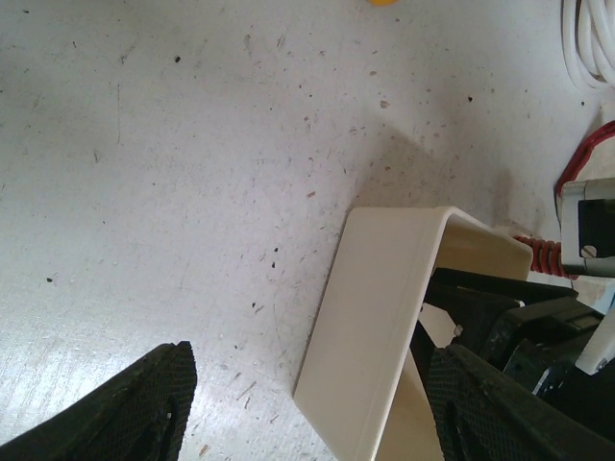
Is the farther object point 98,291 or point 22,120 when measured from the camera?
point 98,291

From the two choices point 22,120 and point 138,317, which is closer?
point 22,120

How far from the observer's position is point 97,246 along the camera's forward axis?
0.154 meters

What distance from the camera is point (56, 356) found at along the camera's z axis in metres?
0.154

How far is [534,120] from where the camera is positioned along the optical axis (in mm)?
361

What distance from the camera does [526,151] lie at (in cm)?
36.1

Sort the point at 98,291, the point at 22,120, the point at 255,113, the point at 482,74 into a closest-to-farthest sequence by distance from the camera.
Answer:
the point at 22,120, the point at 98,291, the point at 255,113, the point at 482,74

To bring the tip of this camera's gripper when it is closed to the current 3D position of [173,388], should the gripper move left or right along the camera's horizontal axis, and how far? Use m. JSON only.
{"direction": "left", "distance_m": 0.031}

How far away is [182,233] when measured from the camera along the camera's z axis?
175 millimetres

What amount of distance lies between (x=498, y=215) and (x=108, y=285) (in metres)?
0.327

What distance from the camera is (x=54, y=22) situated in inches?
5.29

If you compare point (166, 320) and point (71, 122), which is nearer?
point (71, 122)

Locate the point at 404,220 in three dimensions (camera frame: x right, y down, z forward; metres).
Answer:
(0.044, -0.007, 0.183)

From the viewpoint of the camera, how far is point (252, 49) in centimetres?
17.9

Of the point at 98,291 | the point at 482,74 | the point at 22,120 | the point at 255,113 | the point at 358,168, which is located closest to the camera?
the point at 22,120

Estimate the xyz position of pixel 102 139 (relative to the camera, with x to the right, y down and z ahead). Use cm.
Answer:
(-8.5, -3.8, 14.9)

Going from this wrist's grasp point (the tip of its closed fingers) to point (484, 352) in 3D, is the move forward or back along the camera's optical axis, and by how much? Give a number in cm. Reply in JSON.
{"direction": "forward", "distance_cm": 6.7}

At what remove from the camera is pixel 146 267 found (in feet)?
0.550

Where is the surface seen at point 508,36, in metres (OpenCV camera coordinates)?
(0.164, -0.167, 0.310)

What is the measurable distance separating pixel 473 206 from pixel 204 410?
26.0cm

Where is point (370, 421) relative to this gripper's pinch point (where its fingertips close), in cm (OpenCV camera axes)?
(2.5, 4.9, 7.0)

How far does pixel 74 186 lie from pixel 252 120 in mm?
84

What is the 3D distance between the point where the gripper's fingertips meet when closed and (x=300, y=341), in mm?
139

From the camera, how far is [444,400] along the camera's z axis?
3.38 inches

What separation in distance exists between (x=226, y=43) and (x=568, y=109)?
0.395 meters

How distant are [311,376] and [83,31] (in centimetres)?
19.8

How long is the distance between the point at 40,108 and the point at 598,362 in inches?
8.99
